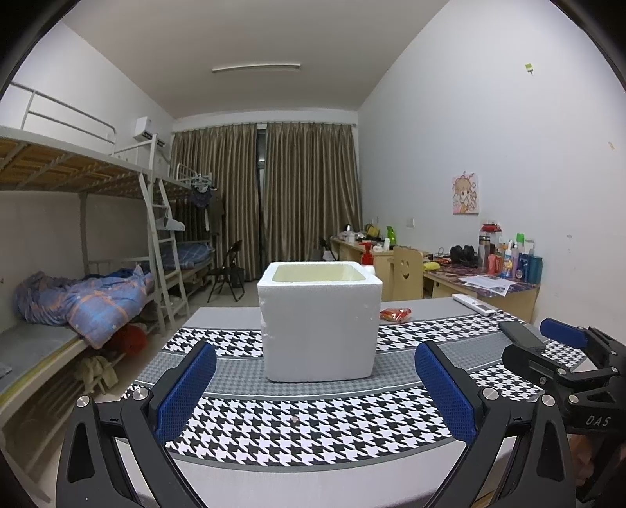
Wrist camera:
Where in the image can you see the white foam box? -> column 319, row 324
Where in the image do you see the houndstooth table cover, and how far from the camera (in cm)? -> column 313, row 426, 25.4 cm
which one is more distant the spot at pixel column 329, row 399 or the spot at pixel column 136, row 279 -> the spot at pixel column 136, row 279
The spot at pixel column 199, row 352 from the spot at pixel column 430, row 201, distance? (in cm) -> 226.2 cm
